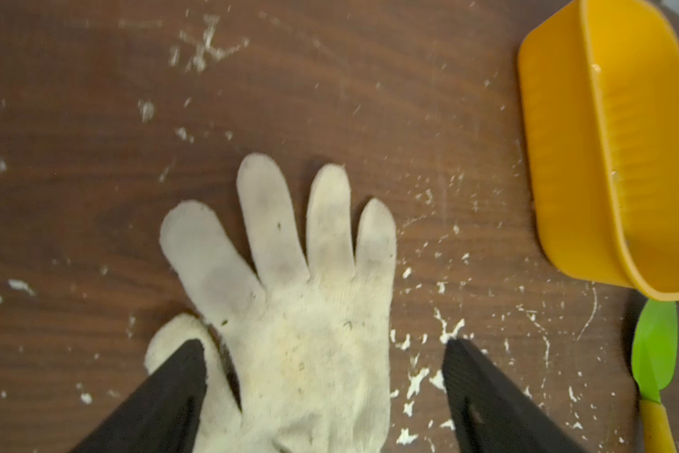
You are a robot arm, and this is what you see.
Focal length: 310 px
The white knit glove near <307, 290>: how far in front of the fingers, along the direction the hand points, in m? 0.069
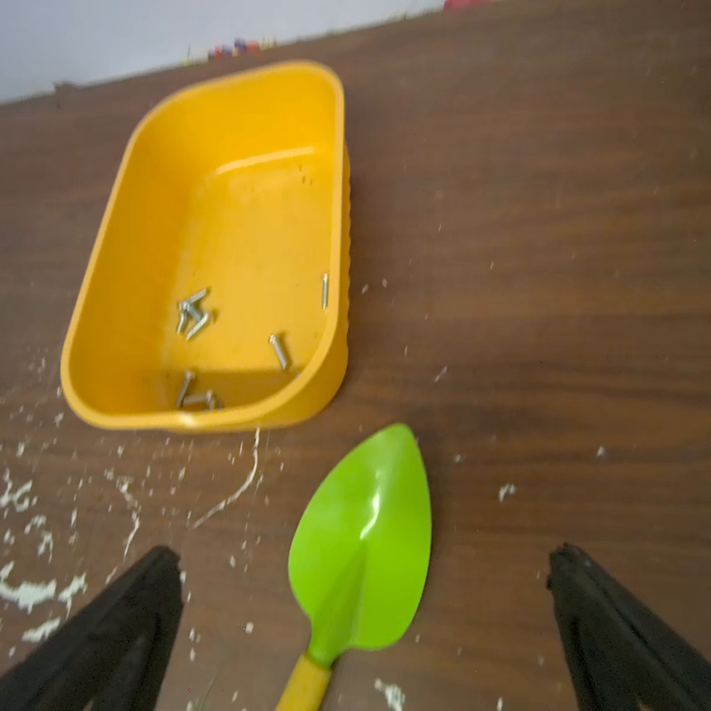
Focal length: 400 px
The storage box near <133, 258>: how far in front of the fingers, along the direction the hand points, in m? 0.213
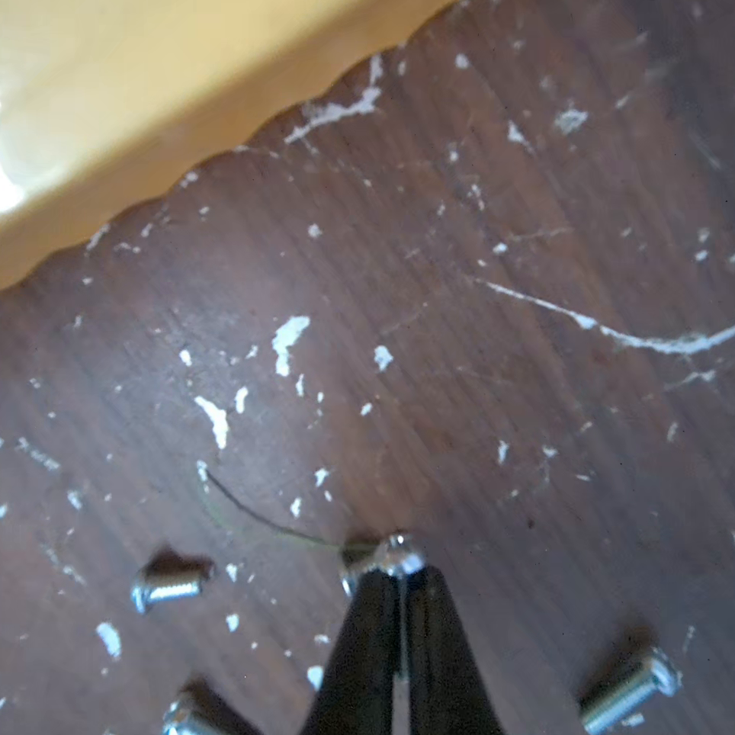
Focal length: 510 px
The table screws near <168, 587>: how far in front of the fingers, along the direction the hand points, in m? 0.011
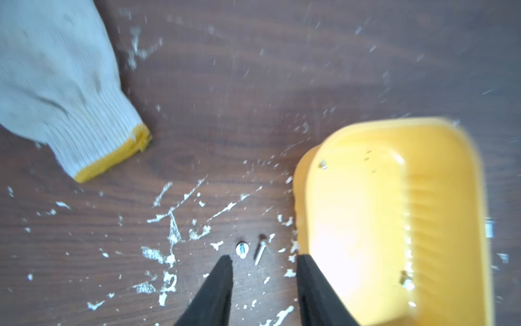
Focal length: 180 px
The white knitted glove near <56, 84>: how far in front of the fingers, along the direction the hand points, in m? 0.100
